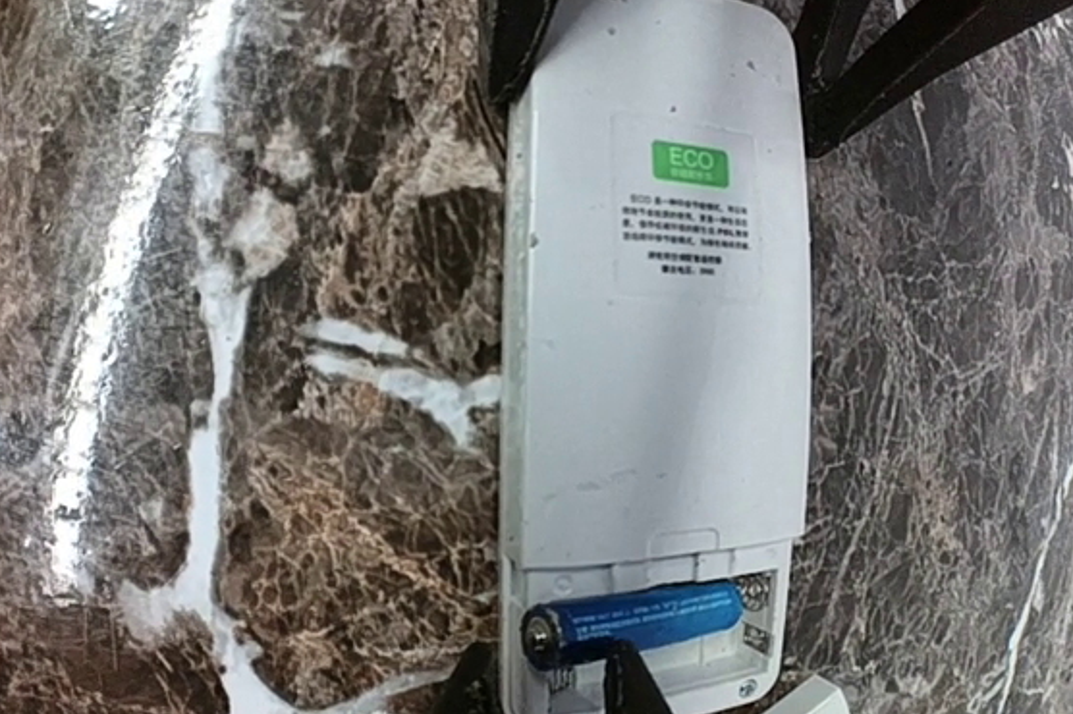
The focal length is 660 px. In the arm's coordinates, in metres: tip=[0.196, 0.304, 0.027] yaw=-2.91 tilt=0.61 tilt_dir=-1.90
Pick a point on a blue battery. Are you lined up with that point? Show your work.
Blue battery: pixel (572, 631)
Going straight down, the gripper lands at: (549, 668)
Offset right in the image ≈ 0.001 m
Offset up in the image ≈ 0.009 m
Image right, in the arm's axes = (cos(yaw), sin(yaw)) = (cos(-2.91), sin(-2.91)) = (-0.973, -0.230)
Image up, in the arm's axes = (-sin(yaw), cos(yaw)) = (0.230, -0.973)
Move = offset right * image right + offset up * image up = 0.001 * (-0.973, -0.230) + 0.009 * (0.230, -0.973) = (0.001, -0.009) m
Target = tip + move = (0.196, 0.304) + (0.001, -0.009) = (0.197, 0.295) m
Length of the move = sqrt(0.001^2 + (-0.009)^2) = 0.009 m
Lined up (within 0.02 m)? 0.009 < 0.02, so yes
